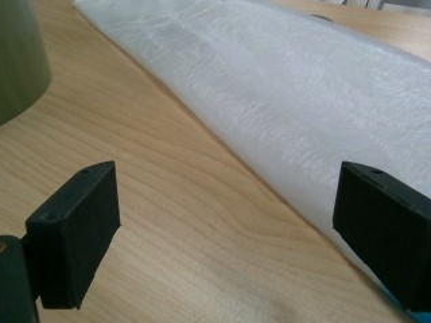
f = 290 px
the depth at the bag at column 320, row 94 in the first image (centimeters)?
25.2 centimetres
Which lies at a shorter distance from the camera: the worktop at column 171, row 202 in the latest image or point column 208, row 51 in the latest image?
The worktop at column 171, row 202 in the latest image
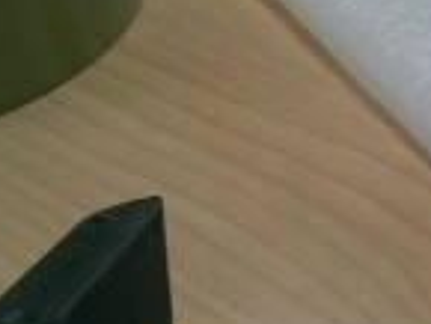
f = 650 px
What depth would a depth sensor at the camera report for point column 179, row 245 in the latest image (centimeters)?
16.6 centimetres
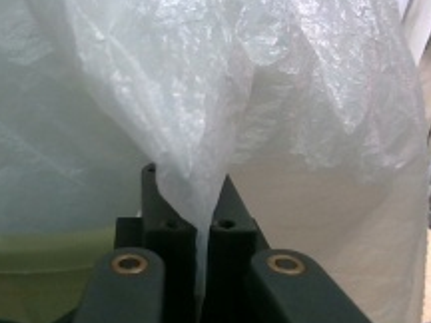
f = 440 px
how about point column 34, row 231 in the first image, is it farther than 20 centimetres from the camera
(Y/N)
N
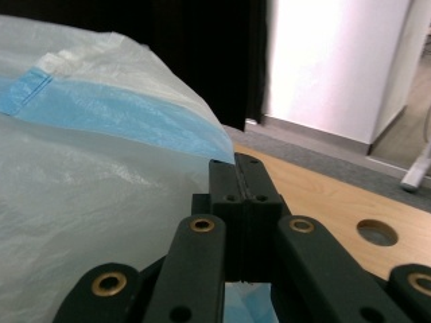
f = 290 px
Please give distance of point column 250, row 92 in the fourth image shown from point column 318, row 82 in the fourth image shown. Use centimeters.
44.5 centimetres
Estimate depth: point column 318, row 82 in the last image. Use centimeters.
173.5 centimetres
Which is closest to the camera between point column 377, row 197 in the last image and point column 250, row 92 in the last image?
Point column 377, row 197 in the last image
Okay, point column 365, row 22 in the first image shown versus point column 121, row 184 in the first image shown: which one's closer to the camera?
Point column 121, row 184 in the first image shown
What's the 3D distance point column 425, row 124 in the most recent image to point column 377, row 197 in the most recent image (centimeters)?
199.8 centimetres
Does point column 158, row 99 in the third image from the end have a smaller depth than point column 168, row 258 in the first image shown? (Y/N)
N
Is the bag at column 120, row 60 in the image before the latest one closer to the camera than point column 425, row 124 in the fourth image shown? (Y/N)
Y
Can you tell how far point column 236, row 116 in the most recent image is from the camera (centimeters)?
172.4 centimetres
